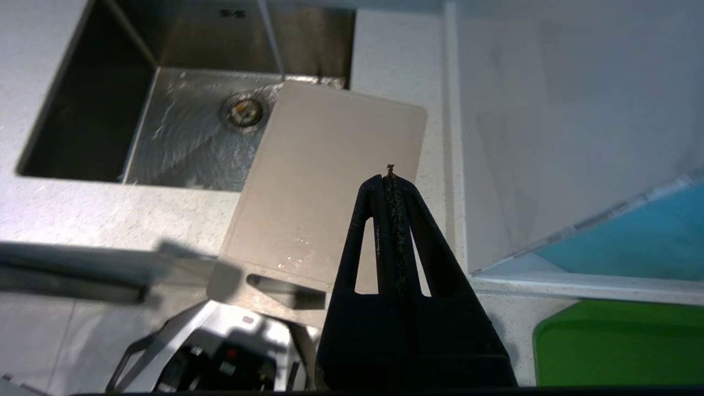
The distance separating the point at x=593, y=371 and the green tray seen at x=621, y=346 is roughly 5.3 centimeters.
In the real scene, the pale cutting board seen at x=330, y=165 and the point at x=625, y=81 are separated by 39.5 centimeters, point to point.
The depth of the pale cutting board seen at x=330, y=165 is 55.1 centimeters.
